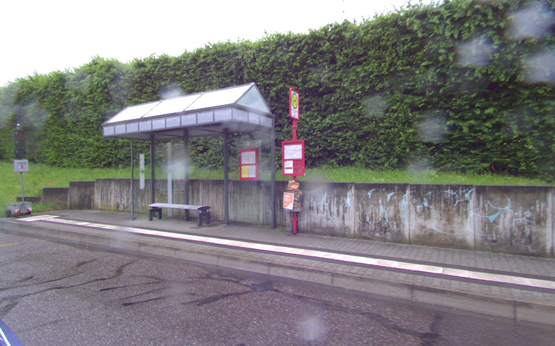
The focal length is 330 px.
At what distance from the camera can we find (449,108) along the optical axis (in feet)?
26.5

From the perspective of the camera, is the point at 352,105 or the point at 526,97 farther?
the point at 352,105

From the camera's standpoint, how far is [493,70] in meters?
6.92

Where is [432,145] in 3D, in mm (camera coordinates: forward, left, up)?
(8107, -3710, 648)

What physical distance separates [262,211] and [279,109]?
3199 millimetres

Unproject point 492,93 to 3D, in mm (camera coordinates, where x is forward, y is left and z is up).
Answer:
(7482, -4709, 1705)

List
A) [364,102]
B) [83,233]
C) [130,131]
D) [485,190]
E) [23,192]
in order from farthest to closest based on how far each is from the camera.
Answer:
[83,233]
[23,192]
[364,102]
[130,131]
[485,190]

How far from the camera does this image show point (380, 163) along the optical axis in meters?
8.84

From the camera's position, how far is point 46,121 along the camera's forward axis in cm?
1470

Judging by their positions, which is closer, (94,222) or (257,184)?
(257,184)

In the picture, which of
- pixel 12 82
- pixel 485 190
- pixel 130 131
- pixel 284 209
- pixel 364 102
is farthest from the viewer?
pixel 12 82

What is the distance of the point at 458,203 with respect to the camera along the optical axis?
18.8 feet

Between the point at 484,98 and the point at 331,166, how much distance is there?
3804mm

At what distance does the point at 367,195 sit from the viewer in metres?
6.43

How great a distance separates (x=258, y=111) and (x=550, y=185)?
5.62m

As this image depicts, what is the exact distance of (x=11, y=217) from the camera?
33.5ft

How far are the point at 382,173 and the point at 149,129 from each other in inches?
216

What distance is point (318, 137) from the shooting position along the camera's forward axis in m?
9.21

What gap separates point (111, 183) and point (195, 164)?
113 inches

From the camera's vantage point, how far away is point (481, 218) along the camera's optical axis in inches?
219

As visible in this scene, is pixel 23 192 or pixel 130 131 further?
pixel 23 192

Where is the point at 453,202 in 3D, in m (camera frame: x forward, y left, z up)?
(5.81, -2.98, -0.48)

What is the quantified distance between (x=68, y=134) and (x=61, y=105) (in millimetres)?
1250
